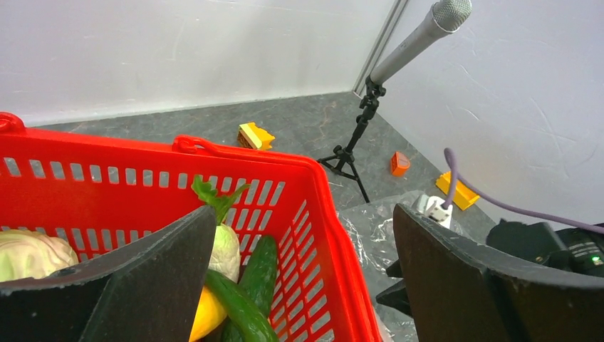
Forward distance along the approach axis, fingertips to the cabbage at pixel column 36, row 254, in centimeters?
4.4
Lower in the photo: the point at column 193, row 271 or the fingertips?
The point at column 193, row 271
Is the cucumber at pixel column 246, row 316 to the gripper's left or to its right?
left
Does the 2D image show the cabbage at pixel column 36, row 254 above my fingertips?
Nope
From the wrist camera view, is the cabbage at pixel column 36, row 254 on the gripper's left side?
Yep
